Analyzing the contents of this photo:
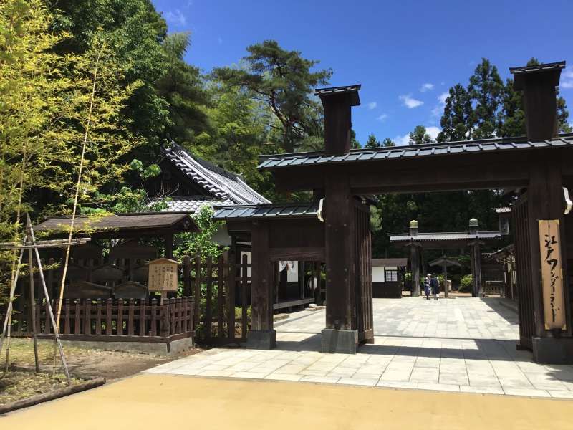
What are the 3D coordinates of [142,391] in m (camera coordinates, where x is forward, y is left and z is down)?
(5.95, 1.96, 2.41)

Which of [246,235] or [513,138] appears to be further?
[246,235]

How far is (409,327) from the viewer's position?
13312 millimetres

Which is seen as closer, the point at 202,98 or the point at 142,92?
the point at 142,92

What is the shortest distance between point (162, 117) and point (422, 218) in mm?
29637

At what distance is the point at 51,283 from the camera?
33.0ft

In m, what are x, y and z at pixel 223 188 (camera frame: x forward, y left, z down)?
(17.25, 2.51, -1.06)

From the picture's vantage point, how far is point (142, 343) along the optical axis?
8.68 metres

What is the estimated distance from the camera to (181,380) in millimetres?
6520

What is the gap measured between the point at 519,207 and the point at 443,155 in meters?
2.17

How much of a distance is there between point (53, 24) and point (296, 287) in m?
14.1

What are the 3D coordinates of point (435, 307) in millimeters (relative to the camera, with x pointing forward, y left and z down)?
(21156, -7254, 4505)

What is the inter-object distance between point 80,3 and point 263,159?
9.82m

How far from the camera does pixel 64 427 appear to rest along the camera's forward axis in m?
4.63

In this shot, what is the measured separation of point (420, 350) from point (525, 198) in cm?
373

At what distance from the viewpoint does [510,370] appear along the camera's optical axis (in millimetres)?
7191

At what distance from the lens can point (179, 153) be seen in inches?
693

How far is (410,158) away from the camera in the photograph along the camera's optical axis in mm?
8484

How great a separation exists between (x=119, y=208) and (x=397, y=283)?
2065 centimetres

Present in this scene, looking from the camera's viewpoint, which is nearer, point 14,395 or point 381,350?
point 14,395

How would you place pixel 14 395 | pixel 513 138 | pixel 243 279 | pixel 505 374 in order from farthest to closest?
pixel 243 279 > pixel 513 138 > pixel 505 374 > pixel 14 395

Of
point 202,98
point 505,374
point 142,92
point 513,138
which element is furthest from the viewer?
point 202,98

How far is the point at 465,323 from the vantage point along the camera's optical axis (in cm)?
1444
